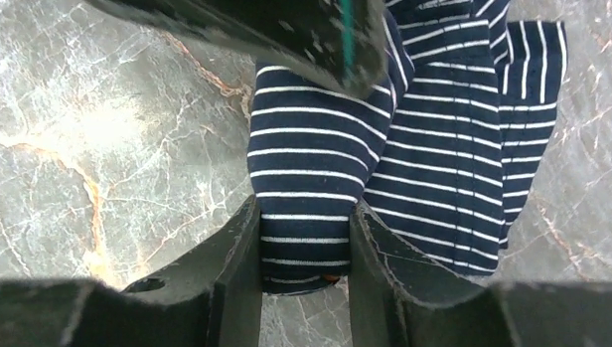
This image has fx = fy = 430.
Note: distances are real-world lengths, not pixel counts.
pixel [498, 261] distance from pixel [178, 116] - 13.0 centimetres
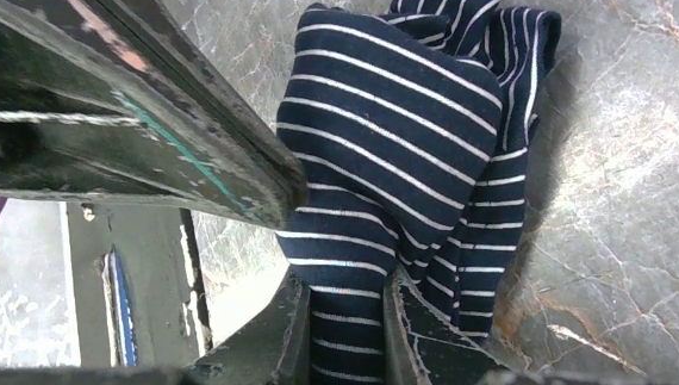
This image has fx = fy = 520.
pixel [240, 287] distance from pixel [212, 248] - 2.6 centimetres
